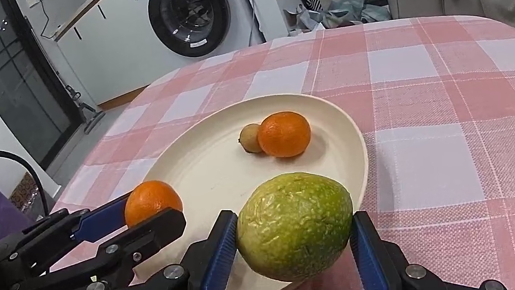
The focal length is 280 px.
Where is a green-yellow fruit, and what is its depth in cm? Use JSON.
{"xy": [294, 225], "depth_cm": 9.6}
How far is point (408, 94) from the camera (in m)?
0.238
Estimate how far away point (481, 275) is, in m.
0.112
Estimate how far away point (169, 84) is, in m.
0.479
